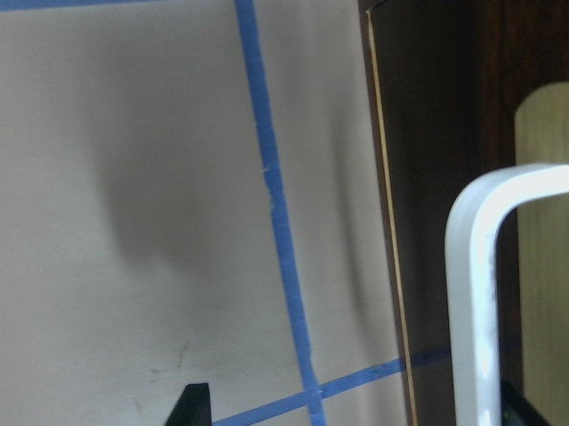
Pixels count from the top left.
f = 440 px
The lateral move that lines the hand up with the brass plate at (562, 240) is 0.065 meters right.
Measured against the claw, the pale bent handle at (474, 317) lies right.
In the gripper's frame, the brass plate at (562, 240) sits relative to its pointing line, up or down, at 0.057 meters up.
